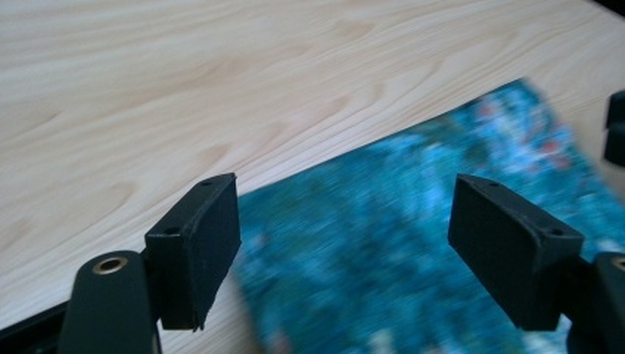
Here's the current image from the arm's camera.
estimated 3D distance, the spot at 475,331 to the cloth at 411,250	1.5 inches
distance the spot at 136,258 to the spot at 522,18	15.7 inches
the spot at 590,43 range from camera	12.3 inches
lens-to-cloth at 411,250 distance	5.6 inches
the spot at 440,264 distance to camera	5.5 inches
